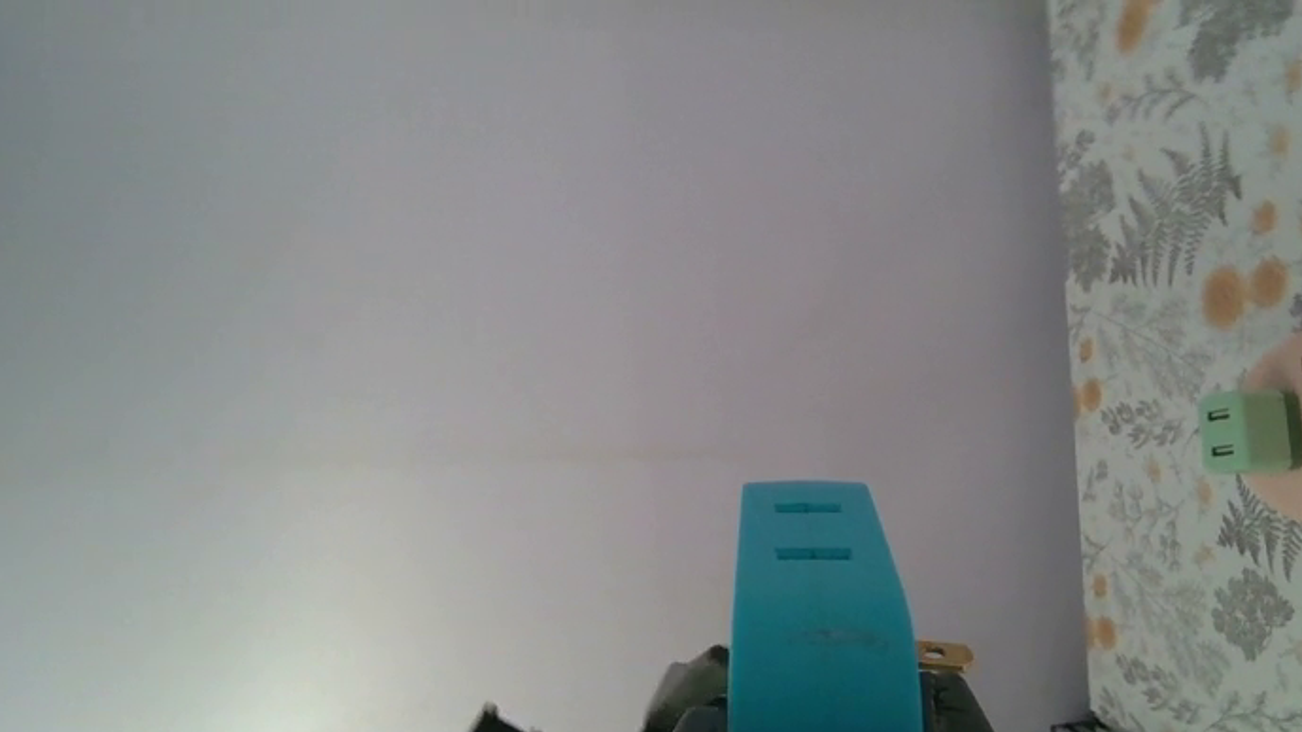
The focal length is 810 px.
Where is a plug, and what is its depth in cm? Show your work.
Pixel: (1250, 420)
Endpoints: (1250, 392), (1253, 471)
Apparent size = √((1253 - 1250)² + (471 - 392)²) = 79 px
Physical size ≈ 3.9 cm
Depth = focal length × physical size / apparent size = 810 × 3.9 / 79 = 40.0 cm
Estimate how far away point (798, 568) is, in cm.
9.0
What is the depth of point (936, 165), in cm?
77.2
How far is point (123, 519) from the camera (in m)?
0.681
